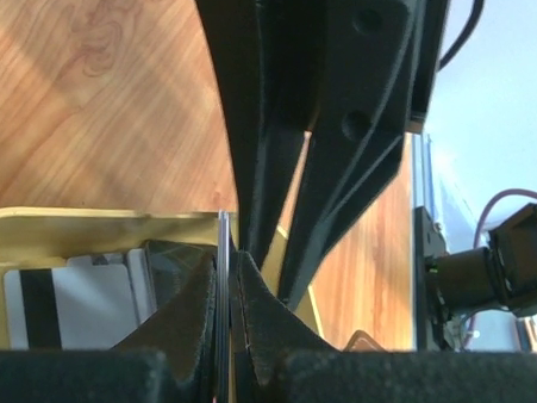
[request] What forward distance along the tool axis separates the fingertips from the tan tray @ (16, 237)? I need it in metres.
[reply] 0.007 metres
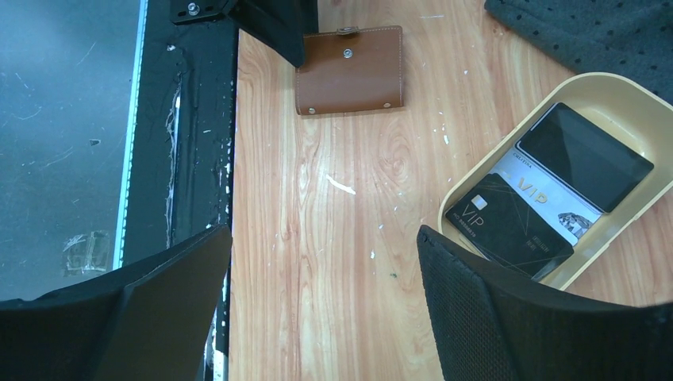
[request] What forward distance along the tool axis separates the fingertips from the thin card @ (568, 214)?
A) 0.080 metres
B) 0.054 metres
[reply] A
